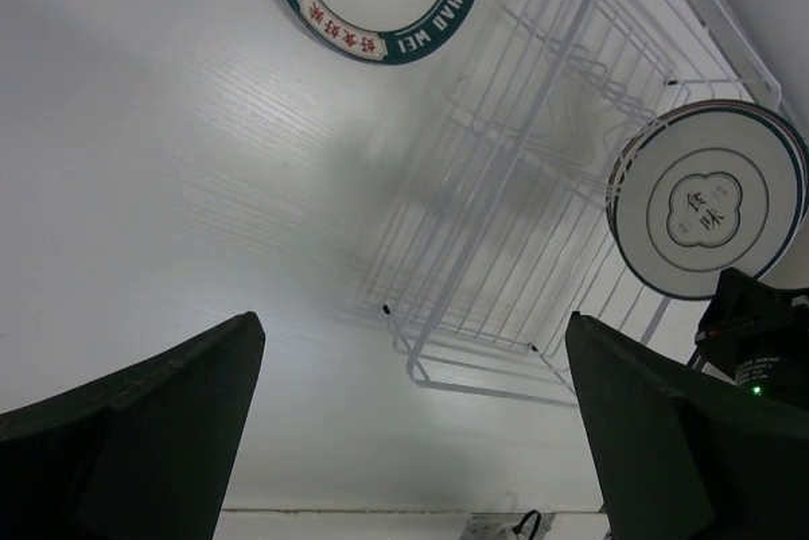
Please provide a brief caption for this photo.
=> Robot gripper above a dish rack and plates
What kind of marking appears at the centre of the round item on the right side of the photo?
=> Chinese characters within a lobed outline
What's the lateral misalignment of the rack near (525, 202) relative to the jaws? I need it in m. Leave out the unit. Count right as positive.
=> +0.107
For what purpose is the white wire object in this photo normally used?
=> Holding or drying dishes
